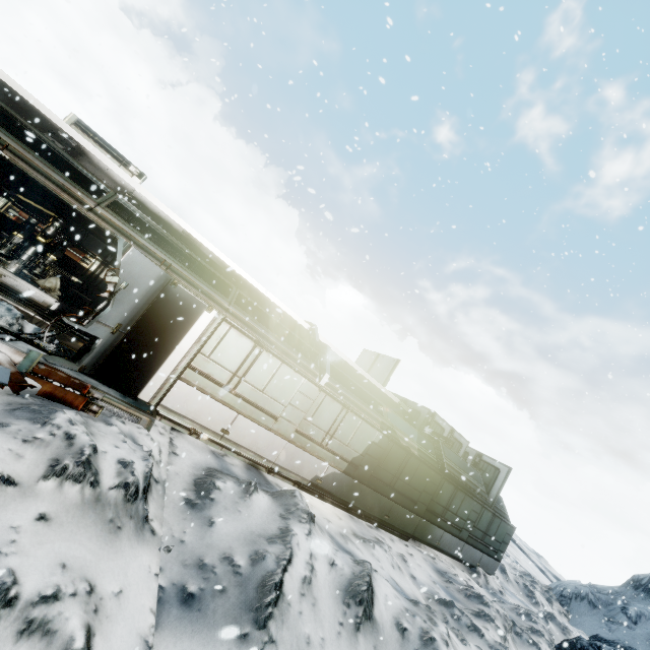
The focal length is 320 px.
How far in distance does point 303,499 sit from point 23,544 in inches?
212

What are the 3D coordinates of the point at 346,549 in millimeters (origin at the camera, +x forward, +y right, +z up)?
(7793, 524, -5394)

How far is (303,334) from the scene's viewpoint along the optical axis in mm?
12086

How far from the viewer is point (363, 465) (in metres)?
11.0

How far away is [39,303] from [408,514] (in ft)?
50.4

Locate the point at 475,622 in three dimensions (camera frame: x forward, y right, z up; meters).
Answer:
(9.20, 4.27, -8.41)

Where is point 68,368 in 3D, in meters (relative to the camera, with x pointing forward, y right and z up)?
(6.53, -5.15, -0.87)

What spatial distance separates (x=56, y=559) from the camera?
3.47 metres

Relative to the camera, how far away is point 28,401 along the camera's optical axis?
4895mm

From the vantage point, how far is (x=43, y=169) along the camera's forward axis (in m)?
6.61

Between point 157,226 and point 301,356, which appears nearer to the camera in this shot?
point 157,226

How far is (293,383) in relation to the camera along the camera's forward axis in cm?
934

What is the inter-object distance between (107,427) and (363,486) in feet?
27.7

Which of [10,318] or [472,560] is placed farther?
[472,560]

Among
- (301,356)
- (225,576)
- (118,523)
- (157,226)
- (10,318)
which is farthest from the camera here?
(301,356)

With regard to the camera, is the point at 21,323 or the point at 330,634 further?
the point at 21,323

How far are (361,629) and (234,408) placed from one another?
17.1 ft

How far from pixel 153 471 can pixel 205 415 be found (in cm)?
237

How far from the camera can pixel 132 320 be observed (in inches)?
284

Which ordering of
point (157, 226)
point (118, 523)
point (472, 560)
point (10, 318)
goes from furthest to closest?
point (472, 560) > point (157, 226) > point (10, 318) > point (118, 523)

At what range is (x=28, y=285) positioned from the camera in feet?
36.9

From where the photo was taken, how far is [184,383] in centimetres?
791

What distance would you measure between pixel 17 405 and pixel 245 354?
4549 millimetres
